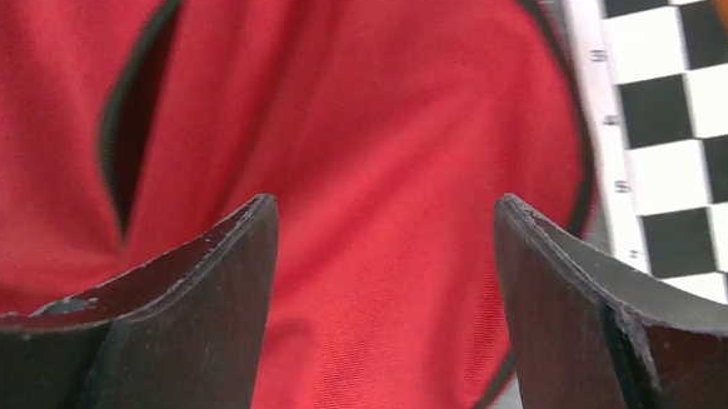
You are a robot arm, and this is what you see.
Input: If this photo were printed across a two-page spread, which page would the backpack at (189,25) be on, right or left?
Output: Left
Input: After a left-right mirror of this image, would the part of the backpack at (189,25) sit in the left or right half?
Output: Right
